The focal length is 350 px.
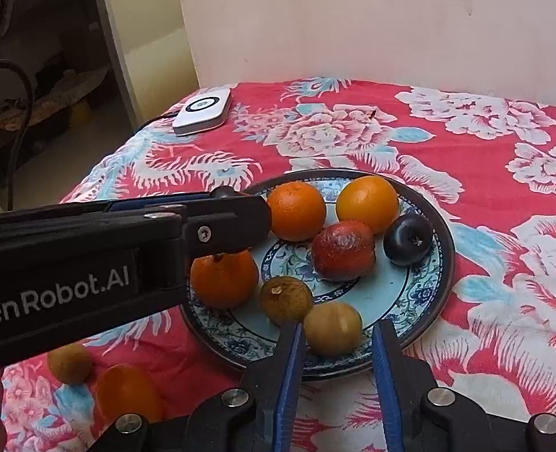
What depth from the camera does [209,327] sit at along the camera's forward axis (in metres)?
0.164

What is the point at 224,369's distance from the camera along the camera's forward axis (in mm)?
154

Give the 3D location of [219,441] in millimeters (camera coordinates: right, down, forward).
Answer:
(-14, 45, 64)

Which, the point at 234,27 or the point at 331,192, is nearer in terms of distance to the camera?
the point at 331,192

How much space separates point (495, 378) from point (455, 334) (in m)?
0.029

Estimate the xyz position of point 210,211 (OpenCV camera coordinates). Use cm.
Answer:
(-2.2, -0.4, 11.1)

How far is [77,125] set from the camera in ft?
8.086

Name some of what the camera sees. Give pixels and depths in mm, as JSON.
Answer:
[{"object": "yellow-brown fruit", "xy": [333, 327], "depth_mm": 135}, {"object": "small brown fruit", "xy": [285, 299], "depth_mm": 153}, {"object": "blue-patterned plate", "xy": [445, 255], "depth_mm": 162}, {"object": "dark plum", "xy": [407, 237], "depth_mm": 164}, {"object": "reddish fruit", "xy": [343, 250], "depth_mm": 161}]

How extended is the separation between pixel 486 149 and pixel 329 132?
0.140 meters

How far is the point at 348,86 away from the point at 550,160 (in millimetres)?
243

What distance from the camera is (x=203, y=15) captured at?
1.372 ft

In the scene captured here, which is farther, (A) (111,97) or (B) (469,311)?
(A) (111,97)

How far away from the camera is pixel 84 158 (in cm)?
192.9

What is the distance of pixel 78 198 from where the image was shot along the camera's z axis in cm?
31.9

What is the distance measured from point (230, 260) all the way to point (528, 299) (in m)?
0.150

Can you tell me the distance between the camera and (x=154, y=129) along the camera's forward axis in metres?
0.408

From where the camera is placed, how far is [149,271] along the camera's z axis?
64mm

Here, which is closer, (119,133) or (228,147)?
(228,147)
